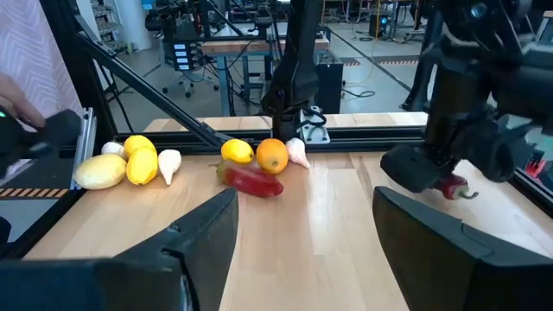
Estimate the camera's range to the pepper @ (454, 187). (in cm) 41.6 cm
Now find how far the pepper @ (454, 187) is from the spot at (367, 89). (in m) 3.241 m
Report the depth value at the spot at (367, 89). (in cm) 342.4 cm
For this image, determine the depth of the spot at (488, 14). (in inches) 10.3 in
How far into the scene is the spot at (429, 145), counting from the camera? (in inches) 14.9 in
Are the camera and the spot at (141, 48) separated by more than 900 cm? No
